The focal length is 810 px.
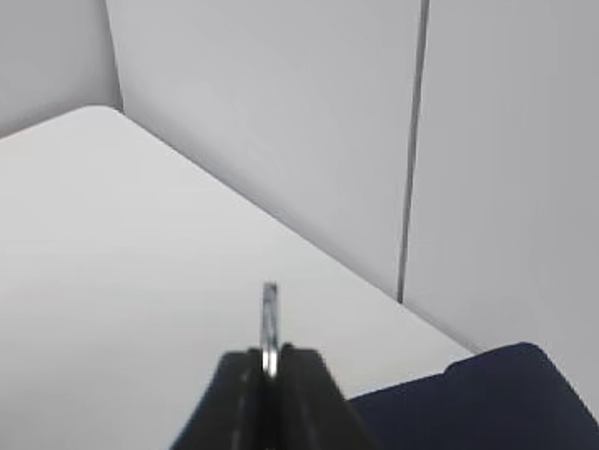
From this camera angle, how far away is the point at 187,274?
61.7cm

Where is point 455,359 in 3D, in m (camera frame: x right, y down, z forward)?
(0.101, 0.087, 0.533)

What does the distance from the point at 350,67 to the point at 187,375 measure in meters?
0.227

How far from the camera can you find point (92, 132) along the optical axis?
2.637ft

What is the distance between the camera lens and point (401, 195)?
539 millimetres

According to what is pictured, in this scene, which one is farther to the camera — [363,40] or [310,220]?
[310,220]

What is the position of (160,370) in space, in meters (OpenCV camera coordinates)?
(-0.092, 0.096, 0.537)

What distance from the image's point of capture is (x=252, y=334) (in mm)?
560

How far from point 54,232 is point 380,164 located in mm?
290

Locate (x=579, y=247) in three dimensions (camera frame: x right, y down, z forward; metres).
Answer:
(0.148, 0.012, 0.438)

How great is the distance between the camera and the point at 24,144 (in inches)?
31.13

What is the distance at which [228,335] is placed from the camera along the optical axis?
22.03 inches

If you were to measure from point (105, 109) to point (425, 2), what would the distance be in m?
0.466

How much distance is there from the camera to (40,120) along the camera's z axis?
813 mm

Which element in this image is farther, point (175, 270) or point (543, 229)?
point (175, 270)

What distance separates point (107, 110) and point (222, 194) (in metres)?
0.209

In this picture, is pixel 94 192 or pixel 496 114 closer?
pixel 496 114

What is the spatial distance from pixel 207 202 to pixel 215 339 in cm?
16.8

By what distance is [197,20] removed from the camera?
26.01 inches

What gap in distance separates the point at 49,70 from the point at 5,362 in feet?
1.138

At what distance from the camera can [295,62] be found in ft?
1.886
